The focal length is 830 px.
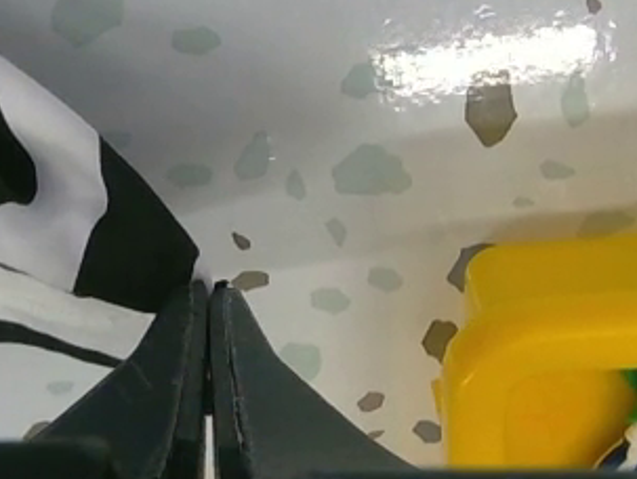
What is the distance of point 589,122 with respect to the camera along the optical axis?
0.698 feet

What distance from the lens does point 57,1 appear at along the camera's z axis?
0.192m

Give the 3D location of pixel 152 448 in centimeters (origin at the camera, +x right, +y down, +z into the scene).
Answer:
(-1.6, 2.0, 7.7)

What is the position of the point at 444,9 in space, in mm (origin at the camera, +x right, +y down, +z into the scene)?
(29, -54, 198)

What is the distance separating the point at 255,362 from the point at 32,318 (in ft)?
0.416

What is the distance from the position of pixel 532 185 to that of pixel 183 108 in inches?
3.60

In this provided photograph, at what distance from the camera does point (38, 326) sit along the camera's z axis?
21.4 cm

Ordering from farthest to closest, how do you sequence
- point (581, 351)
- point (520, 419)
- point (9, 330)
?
point (520, 419) → point (9, 330) → point (581, 351)

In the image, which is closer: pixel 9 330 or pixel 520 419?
pixel 9 330

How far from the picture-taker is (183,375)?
0.099 metres

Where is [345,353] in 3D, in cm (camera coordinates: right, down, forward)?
(0.7, 3.3, 24.2)

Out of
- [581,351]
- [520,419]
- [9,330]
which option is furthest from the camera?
[520,419]

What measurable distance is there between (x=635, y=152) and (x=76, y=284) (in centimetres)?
14.1

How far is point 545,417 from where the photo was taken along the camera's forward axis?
0.239 m

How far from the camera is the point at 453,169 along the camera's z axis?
21.7 centimetres

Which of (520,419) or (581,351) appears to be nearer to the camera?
(581,351)

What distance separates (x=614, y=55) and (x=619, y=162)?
0.092 feet

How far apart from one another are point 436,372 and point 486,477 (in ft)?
0.706

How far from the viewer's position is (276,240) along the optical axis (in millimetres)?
224

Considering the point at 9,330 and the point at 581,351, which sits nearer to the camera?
the point at 581,351

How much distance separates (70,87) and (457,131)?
9.8 cm

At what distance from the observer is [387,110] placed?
20.9cm

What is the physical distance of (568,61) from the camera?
0.205 metres
